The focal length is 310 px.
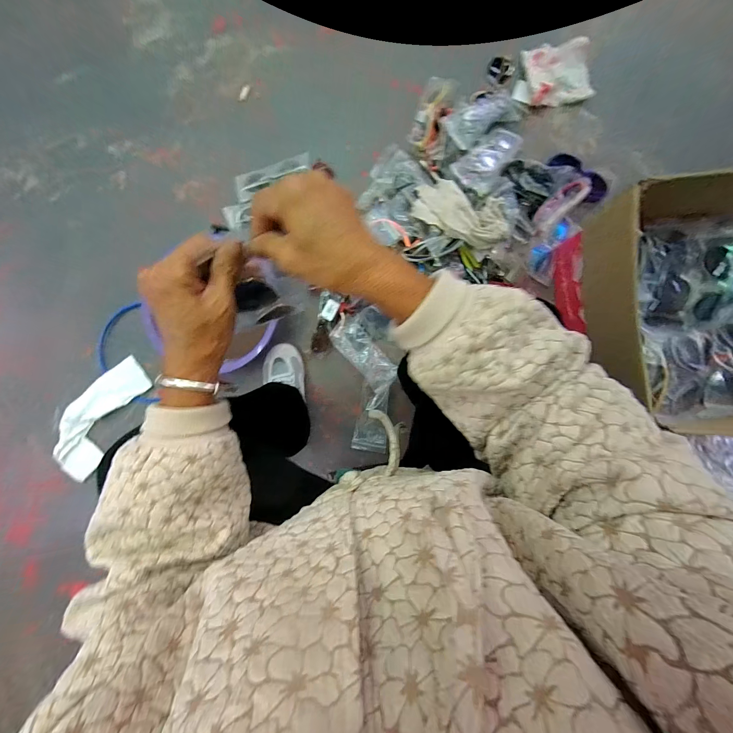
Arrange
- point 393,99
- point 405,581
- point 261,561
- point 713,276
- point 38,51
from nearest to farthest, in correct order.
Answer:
point 405,581, point 261,561, point 713,276, point 393,99, point 38,51

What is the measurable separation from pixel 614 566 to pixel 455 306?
0.157m

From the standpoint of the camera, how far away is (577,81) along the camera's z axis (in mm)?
695

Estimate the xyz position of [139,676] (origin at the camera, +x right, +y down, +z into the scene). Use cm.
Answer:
(-11.3, 15.5, 15.4)

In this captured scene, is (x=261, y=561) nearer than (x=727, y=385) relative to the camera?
Yes

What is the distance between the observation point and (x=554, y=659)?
0.341ft

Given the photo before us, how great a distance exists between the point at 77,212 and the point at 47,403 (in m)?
0.524

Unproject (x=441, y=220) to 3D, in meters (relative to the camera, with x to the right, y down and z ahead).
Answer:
(0.154, -0.300, 0.635)

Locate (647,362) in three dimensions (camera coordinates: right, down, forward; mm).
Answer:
(506, -8, 557)

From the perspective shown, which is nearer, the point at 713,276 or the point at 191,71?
the point at 713,276

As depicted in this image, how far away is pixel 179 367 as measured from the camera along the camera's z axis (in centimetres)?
24.4

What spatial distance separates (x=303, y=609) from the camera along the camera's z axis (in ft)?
0.483

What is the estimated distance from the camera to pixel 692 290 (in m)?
0.555

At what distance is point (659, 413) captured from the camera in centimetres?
56.7

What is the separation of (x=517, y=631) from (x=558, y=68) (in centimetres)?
105.2

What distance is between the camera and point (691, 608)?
9.2 centimetres

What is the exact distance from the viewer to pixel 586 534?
15.8cm

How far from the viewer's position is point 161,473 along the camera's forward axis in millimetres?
231

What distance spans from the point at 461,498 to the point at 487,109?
2.804 ft

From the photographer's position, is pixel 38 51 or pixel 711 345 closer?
pixel 711 345

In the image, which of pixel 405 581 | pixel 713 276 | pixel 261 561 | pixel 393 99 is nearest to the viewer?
pixel 405 581

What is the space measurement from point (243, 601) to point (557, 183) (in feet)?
2.865

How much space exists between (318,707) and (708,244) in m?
0.837
